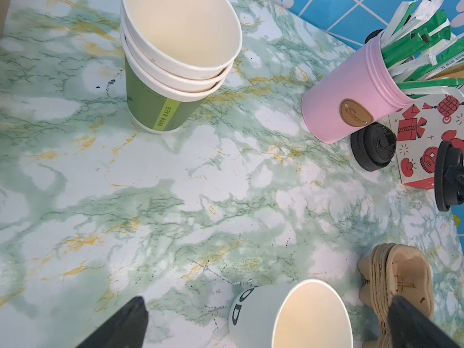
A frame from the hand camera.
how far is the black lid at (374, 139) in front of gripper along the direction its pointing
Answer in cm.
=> 38.0 cm.
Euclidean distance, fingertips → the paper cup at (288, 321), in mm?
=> 229 mm.
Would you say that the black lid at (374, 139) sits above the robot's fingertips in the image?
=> Yes.
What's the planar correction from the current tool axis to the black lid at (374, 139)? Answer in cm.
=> 21.3 cm right and 7.6 cm down.
